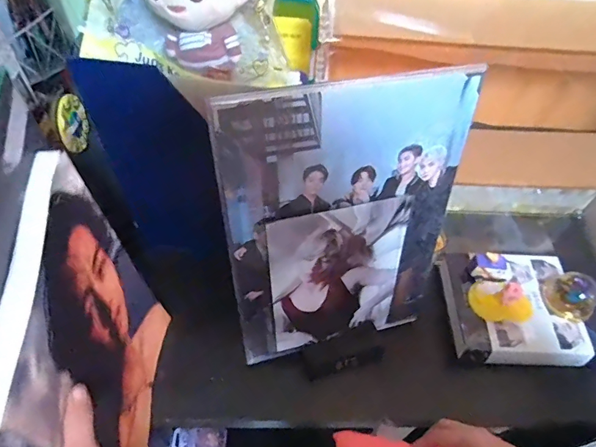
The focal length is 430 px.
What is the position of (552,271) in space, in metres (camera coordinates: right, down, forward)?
(0.382, 0.073, 0.627)

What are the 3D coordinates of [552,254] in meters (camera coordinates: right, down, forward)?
(0.394, 0.049, 0.648)

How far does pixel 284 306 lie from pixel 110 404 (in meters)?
0.202

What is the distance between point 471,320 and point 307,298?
0.247 metres

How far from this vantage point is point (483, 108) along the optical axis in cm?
66.1

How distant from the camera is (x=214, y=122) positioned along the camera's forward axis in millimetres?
339

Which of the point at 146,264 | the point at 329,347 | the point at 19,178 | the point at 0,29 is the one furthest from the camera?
the point at 146,264

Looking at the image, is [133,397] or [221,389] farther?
[221,389]

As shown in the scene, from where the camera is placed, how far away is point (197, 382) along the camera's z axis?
775 millimetres

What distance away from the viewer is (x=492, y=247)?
0.647 metres

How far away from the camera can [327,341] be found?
1.784 ft

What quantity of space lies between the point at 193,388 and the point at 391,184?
561 mm

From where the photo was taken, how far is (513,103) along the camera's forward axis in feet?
2.070

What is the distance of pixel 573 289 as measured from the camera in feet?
1.884

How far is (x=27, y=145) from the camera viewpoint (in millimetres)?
352

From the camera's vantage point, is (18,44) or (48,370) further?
(18,44)

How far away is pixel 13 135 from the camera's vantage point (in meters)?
0.331

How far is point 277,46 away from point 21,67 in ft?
0.807

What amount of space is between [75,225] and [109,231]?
0.210ft

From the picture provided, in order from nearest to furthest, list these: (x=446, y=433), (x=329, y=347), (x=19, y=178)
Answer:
1. (x=19, y=178)
2. (x=446, y=433)
3. (x=329, y=347)

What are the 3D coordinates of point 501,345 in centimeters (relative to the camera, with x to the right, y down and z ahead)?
(27.2, 16.5, 55.2)

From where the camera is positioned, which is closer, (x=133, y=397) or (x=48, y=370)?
(x=48, y=370)

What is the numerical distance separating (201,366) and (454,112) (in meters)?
0.624
